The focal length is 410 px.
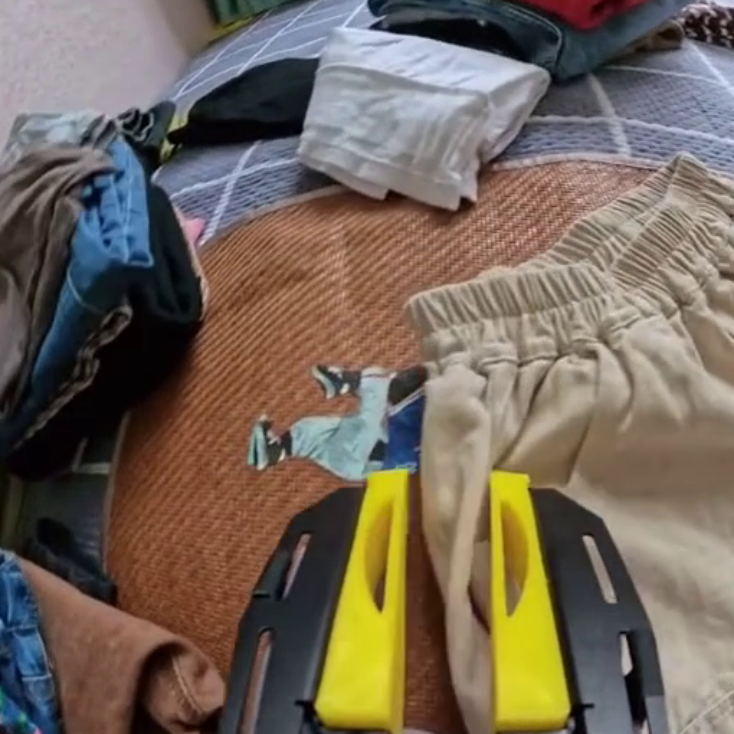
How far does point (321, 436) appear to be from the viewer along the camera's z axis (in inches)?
10.55

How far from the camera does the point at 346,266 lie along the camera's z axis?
34.5 centimetres

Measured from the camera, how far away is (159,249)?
364mm

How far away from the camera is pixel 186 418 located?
12.63 inches

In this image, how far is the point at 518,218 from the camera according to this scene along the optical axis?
314mm

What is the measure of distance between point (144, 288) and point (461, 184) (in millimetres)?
267

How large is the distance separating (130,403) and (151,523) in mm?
124

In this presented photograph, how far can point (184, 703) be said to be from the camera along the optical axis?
0.171 m

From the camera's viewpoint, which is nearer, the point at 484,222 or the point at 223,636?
the point at 223,636

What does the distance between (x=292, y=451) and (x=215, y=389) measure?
0.326 ft

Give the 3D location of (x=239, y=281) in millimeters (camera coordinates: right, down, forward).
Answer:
(-120, -83, 383)

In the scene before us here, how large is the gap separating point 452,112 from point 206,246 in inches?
11.02

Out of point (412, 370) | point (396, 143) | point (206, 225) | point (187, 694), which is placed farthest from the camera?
point (206, 225)

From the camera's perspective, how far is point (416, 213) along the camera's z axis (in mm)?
350

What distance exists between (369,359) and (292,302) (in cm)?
9.4

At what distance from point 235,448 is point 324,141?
0.310 metres

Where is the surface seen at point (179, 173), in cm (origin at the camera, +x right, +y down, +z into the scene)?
(-29.0, -30.4, 57.4)

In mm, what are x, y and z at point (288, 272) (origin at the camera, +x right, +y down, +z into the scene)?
(-70, -85, 363)

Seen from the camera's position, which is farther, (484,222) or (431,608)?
(484,222)

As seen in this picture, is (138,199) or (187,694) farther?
(138,199)

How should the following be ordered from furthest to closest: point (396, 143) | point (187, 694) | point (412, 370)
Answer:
point (396, 143) > point (412, 370) > point (187, 694)

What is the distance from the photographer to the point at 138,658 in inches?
6.89

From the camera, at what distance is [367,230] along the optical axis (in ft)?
1.171
